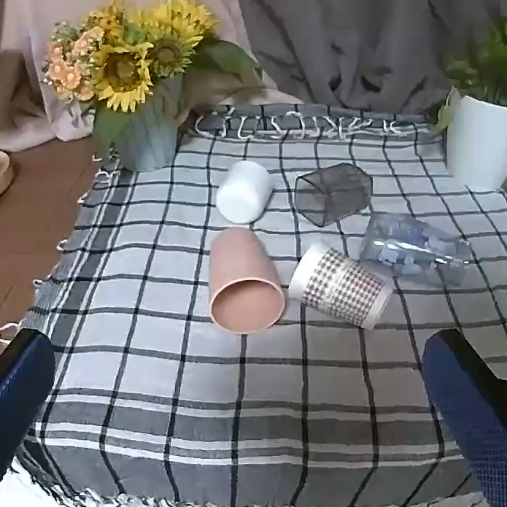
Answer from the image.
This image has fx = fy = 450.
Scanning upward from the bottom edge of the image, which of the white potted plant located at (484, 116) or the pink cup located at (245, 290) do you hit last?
the white potted plant

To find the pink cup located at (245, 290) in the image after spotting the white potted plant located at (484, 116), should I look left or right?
left

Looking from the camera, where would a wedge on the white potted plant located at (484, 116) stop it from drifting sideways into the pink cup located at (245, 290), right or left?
left

